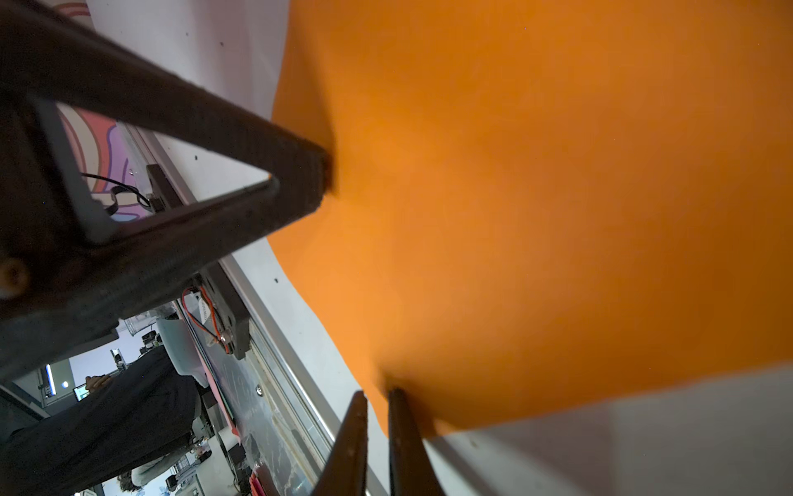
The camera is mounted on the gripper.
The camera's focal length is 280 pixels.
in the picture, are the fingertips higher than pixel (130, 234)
No.

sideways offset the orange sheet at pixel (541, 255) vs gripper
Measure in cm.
Right: 2.7 centimetres.

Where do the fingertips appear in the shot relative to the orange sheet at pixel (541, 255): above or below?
Below.

